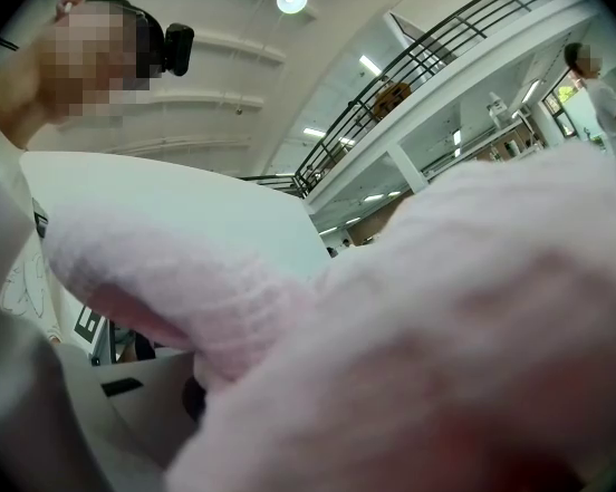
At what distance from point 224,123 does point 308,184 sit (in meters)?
3.41

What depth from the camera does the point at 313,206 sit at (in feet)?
14.46

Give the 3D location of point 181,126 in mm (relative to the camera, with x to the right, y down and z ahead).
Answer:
(-3683, -3498, 3685)

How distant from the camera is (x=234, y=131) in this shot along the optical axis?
4859 millimetres

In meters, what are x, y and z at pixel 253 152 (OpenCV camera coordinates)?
(-1.968, -3.408, 5.588)

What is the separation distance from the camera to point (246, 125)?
486.6 cm

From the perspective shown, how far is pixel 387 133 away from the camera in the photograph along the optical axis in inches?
98.39

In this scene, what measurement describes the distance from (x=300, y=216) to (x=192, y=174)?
123.7 cm

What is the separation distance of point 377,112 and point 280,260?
11.717 ft

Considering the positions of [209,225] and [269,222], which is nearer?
[209,225]

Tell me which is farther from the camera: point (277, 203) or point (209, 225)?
point (277, 203)

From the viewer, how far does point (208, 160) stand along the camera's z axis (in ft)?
17.20

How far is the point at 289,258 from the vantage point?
1.60m

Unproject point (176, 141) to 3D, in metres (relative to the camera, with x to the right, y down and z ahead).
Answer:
(-3.958, -3.198, 3.927)

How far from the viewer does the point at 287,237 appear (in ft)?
5.61

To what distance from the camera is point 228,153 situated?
544.8 centimetres

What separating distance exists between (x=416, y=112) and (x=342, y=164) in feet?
5.63

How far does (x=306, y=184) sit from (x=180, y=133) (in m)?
4.19

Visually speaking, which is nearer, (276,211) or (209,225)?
(209,225)

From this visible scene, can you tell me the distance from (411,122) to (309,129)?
14.601 feet

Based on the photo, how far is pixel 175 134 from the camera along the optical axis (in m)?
3.79
